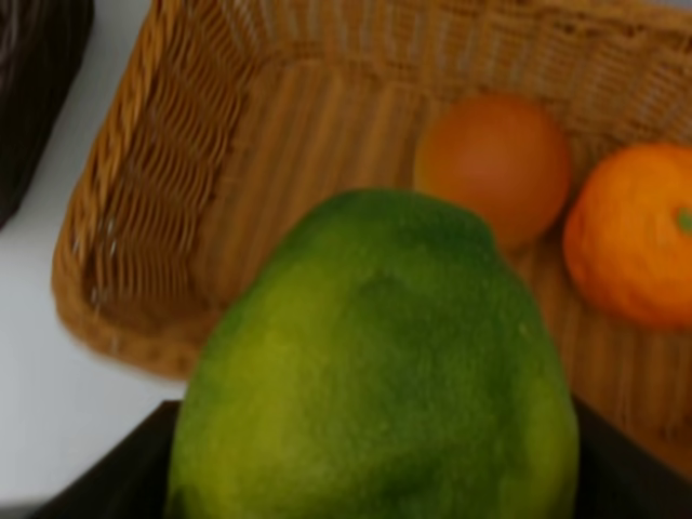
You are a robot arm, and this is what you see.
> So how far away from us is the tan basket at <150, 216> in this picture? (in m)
about 0.283 m
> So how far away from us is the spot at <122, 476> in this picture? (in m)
about 0.099 m
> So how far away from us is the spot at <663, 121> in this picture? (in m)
about 0.319 m
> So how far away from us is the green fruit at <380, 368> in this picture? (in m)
about 0.085 m
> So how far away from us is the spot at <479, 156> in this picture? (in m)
about 0.268 m
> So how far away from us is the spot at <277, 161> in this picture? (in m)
about 0.324 m
